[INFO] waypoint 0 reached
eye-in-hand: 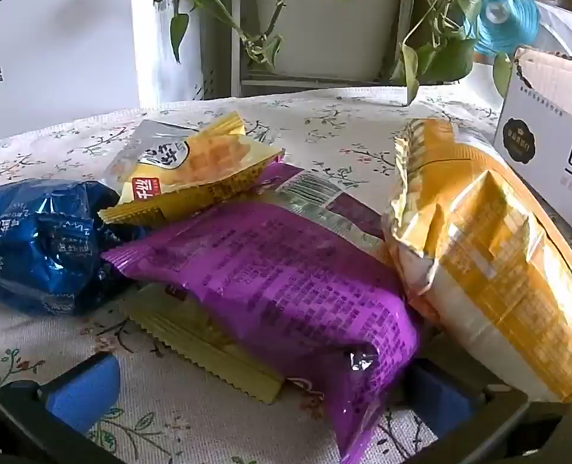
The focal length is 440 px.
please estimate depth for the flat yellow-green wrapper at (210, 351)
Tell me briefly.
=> It's 151 mm away.
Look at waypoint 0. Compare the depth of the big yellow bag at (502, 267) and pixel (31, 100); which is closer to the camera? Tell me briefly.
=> the big yellow bag at (502, 267)
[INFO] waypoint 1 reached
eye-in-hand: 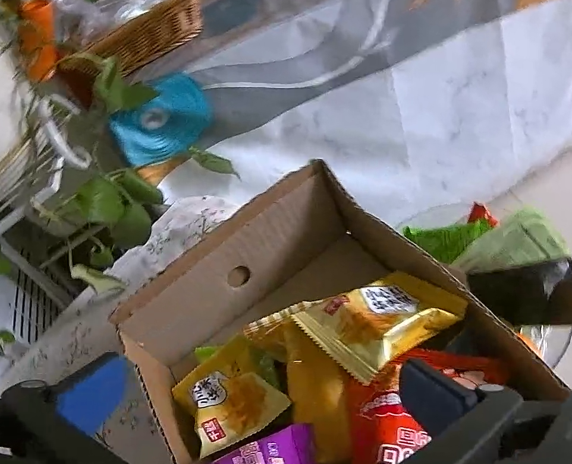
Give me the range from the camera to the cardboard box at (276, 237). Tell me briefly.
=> Roughly 332 mm from the viewpoint.
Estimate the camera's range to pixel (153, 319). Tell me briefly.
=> I'd say 308 mm.
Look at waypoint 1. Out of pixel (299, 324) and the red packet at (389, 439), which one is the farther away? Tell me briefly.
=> Pixel (299, 324) is the more distant one.
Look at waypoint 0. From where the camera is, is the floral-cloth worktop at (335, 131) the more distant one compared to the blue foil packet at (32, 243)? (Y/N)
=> Y
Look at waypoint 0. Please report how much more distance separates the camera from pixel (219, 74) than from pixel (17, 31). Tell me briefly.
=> Something like 304 mm.
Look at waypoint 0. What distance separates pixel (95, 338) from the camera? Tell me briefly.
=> Its depth is about 159 mm.
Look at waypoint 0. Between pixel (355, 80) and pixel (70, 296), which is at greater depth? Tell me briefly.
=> That would be pixel (355, 80).
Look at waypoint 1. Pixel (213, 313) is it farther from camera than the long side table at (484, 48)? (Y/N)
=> N
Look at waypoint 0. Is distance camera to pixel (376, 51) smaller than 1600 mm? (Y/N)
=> Y
